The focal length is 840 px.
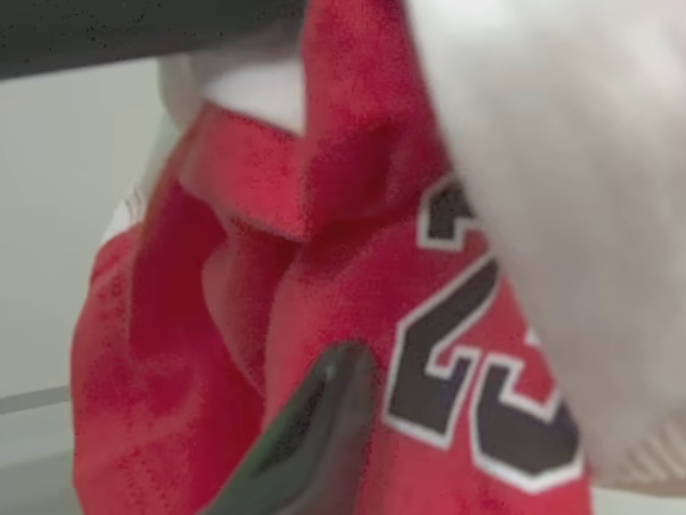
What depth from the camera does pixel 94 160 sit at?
64.2cm

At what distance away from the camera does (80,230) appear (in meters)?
0.664

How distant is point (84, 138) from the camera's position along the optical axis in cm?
63.1

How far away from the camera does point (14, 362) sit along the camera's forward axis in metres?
0.684
